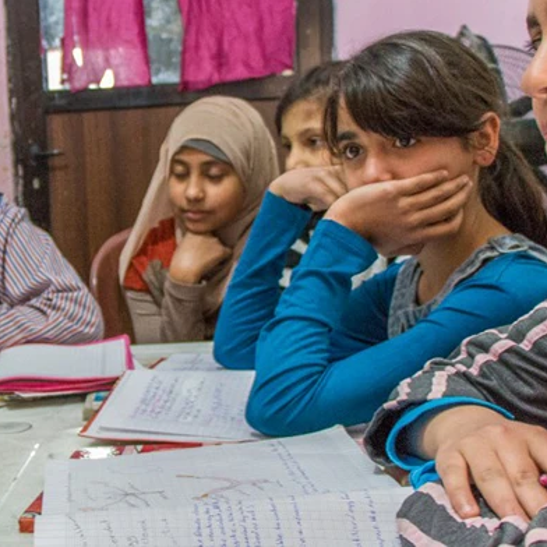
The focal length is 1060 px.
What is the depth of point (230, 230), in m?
1.694
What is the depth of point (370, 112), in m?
1.015
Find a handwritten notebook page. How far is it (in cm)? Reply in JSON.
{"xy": [214, 475], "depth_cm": 80.0}
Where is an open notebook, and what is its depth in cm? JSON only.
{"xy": [10, 367], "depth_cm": 113.7}
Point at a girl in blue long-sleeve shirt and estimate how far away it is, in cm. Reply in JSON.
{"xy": [388, 208], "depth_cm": 100.6}
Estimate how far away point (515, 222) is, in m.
1.075
